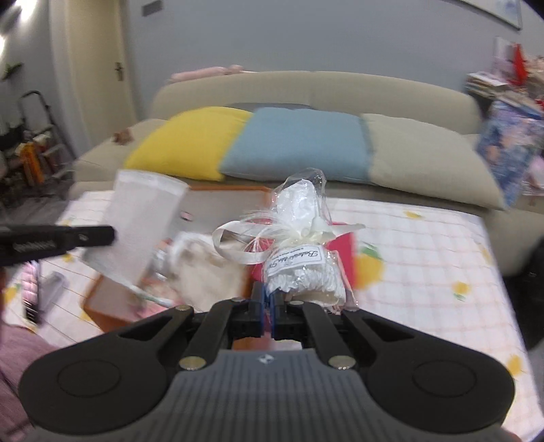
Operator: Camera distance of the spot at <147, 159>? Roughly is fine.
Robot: Its depth is about 31 in.
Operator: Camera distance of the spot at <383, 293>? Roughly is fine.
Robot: Its depth is about 15 in.
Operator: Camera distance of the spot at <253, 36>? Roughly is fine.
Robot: Its depth is about 46 in.
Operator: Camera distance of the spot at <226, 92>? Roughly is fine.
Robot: Its depth is about 50 in.
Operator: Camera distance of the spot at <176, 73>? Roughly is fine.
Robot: Its depth is about 54 in.
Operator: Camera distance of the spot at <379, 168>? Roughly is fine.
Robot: Its depth is about 24 in.
